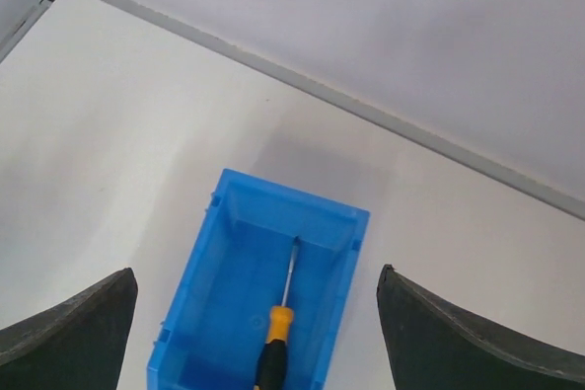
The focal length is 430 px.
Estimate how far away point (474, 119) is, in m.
0.504
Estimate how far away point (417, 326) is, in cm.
11.1
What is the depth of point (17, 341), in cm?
8.5
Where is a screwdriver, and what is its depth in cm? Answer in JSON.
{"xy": [272, 355], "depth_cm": 44.4}
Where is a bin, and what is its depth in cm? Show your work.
Pixel: (183, 295)
Edge pixels: (178, 287), (336, 335)
Apparent size = sqrt((336 - 178)^2 + (335 - 287)^2) = 165 px
Physical size: about 14.9 cm
Depth = focal length * physical size / apparent size = 430 * 14.9 / 165 = 38.8 cm
